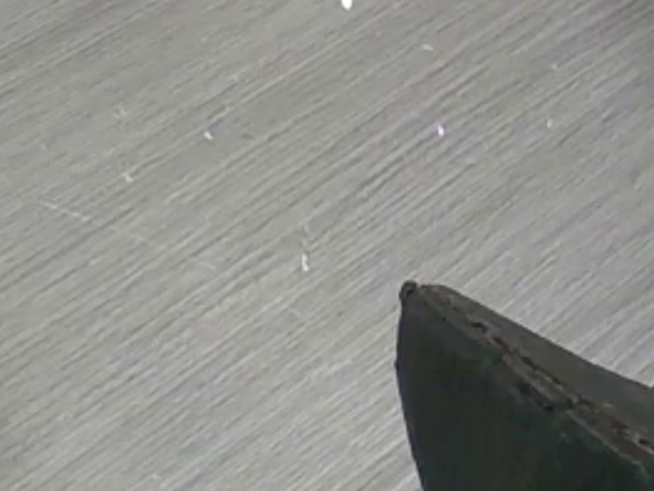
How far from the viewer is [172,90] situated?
0.38m

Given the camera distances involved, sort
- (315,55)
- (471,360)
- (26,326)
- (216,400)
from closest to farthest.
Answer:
(471,360)
(26,326)
(216,400)
(315,55)

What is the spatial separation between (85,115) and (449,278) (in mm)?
151

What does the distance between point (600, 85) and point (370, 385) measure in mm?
162

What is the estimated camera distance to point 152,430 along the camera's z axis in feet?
1.20

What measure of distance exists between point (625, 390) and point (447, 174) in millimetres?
321

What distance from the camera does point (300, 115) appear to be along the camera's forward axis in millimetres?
404

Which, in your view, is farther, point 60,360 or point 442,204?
point 442,204

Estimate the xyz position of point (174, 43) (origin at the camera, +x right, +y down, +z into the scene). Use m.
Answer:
(-0.055, -0.073, 0.385)

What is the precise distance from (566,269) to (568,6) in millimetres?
109

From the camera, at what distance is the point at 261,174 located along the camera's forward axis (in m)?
0.39

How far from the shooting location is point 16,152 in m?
0.35

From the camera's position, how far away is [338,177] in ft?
1.33

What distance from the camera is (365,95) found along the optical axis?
1.366ft

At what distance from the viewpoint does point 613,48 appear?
46.9 centimetres

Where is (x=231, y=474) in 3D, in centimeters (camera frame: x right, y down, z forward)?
(-3.4, 7.8, 37.5)

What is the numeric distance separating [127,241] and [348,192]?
87mm

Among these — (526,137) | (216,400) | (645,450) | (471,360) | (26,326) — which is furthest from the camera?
(526,137)

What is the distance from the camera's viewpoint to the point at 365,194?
41.1 centimetres

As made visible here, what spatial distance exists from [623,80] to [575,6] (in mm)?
36

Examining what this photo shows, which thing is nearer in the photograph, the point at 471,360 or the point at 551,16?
the point at 471,360

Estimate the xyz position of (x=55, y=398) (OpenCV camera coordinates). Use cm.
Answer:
(-9.0, 5.1, 35.1)

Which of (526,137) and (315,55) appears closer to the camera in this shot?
(315,55)
